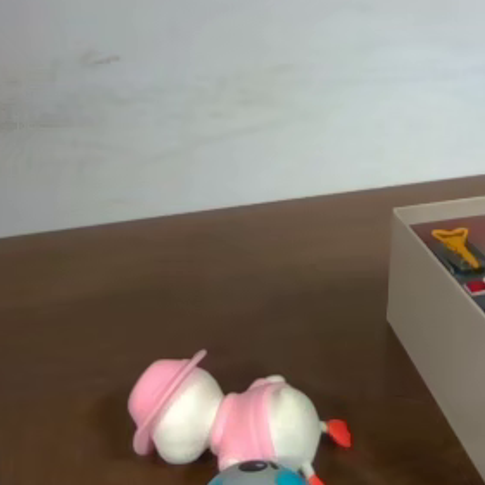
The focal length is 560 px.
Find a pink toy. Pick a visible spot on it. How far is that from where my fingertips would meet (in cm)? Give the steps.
Where the fingertips would meet: pixel (261, 463), depth ~ 9.5 cm
Pink toy: pixel (258, 425), depth ~ 28.4 cm
Forward = object depth - fingertip depth = 28.4 - 9.5 = 18.9 cm
Right of the fingertips ~ -0.4 cm
Down from the fingertips ~ 4.7 cm
Straight-line distance = sqrt(forward**2 + right**2 + down**2) = sqrt(18.9**2 + (-0.4)**2 + 4.7**2) = 19.5 cm
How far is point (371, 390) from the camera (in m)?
0.36
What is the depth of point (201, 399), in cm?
30.0
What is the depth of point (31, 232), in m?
0.61
